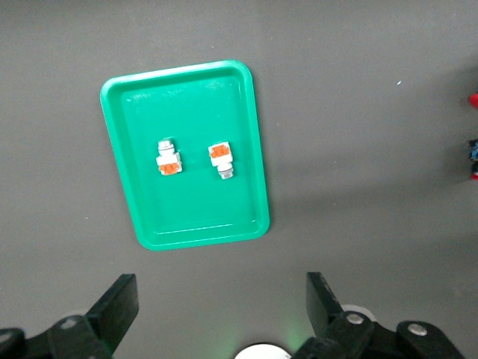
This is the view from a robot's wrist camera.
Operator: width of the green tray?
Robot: 26.1 cm.
